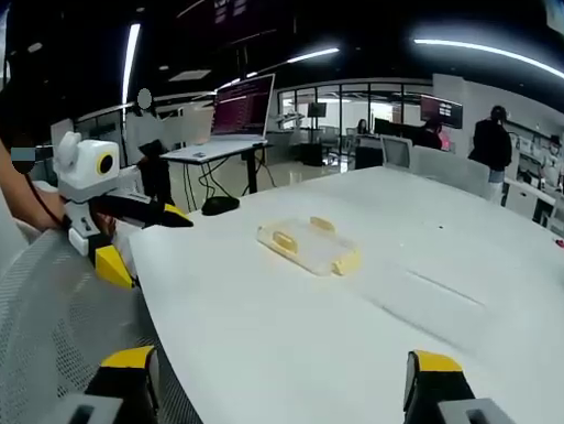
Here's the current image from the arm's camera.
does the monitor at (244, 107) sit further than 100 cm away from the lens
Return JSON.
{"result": false}

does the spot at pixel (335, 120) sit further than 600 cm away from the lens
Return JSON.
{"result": false}

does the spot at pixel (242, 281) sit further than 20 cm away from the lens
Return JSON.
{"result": true}

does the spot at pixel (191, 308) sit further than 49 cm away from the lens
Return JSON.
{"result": false}

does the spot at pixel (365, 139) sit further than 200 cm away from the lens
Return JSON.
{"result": true}

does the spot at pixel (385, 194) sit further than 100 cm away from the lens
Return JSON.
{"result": false}

